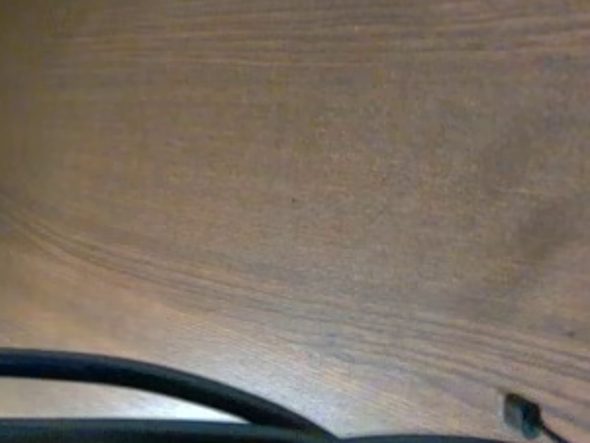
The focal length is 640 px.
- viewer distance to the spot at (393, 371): 14 inches
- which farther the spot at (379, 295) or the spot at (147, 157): the spot at (147, 157)
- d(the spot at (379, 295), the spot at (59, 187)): 13 inches
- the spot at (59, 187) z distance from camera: 22 inches
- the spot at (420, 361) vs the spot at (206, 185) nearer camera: the spot at (420, 361)
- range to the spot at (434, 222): 14 inches
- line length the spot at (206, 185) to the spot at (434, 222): 7 inches
